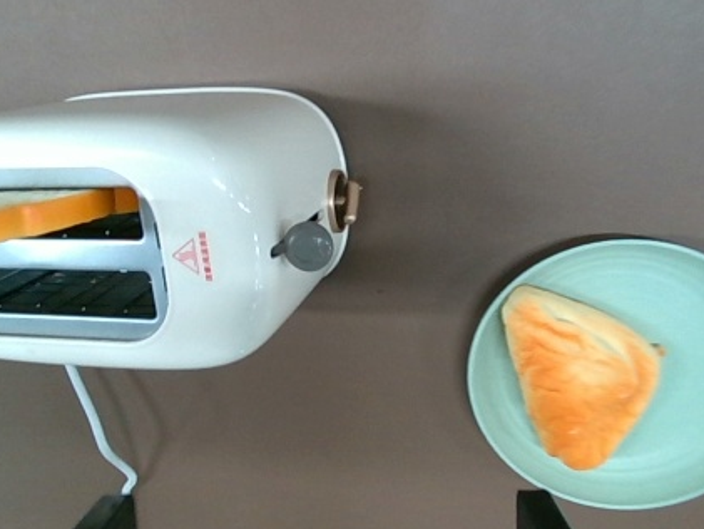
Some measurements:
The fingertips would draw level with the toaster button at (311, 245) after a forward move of 15.7 cm.
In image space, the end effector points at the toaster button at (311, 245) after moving up.
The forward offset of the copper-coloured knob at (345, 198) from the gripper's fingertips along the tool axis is 25.9 cm.
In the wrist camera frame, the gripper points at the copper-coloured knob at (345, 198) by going up.
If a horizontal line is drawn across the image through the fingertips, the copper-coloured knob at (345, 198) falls above it.
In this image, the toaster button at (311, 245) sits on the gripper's left.
